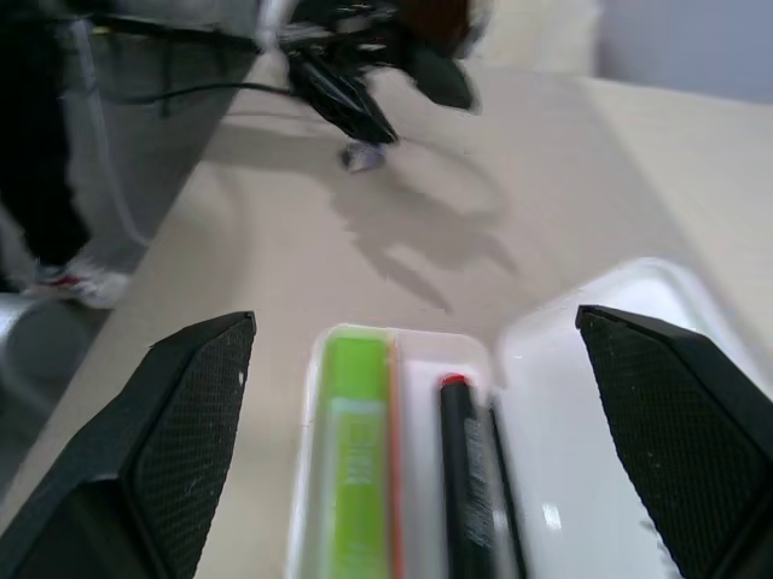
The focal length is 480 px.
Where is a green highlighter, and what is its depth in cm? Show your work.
Location: (353, 409)
Opposite edges: (323, 454), (388, 454)
Span in the image = 388 - 323 = 65 px
Physical span ~ 2.6 cm
Distance from the camera = focal length * physical span / span in the image = 480 * 2.6 / 65 = 19.2 cm
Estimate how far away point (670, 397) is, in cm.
7.1
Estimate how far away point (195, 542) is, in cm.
6.8
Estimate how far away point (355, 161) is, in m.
0.357
